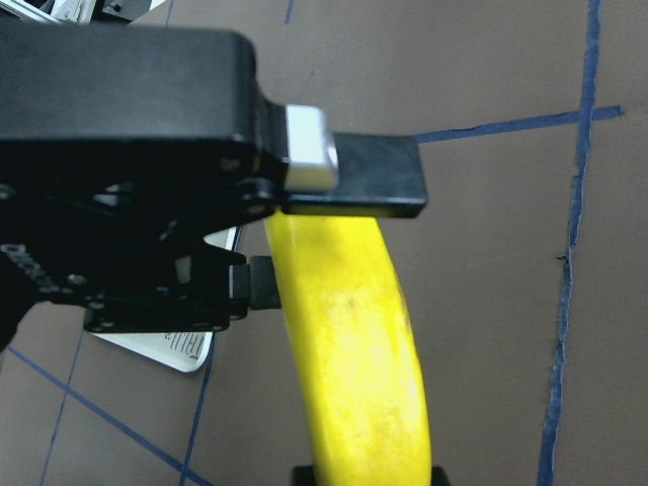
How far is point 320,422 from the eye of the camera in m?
0.121

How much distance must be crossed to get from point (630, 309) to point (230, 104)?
31.4 cm

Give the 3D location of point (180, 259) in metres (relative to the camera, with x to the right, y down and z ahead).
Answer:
(-0.049, 0.006, 0.159)

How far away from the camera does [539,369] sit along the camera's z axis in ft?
1.093

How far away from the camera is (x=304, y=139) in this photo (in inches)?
4.37

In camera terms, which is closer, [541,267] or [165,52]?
[165,52]

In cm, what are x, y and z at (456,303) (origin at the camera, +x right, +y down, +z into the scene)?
(10.8, 5.1, 38.7)

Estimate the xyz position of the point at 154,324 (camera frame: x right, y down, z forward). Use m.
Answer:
(-0.068, 0.033, 0.187)

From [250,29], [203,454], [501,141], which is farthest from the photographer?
[250,29]

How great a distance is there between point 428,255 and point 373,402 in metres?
0.305

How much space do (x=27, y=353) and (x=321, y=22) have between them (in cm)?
91.8

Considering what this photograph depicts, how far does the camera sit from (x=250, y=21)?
0.730 metres

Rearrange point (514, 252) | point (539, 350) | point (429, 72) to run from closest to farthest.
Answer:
point (539, 350), point (514, 252), point (429, 72)

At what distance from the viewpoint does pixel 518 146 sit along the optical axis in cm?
38.5

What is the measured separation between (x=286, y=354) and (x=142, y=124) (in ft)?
1.430

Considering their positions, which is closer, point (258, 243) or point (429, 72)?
point (429, 72)

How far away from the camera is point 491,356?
357 mm

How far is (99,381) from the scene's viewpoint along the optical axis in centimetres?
76.0

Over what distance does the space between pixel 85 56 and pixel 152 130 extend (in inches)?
0.84

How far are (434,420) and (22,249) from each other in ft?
1.088

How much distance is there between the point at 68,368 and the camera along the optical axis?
0.852 m

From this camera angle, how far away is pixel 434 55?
46.8 centimetres

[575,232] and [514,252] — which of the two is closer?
[575,232]
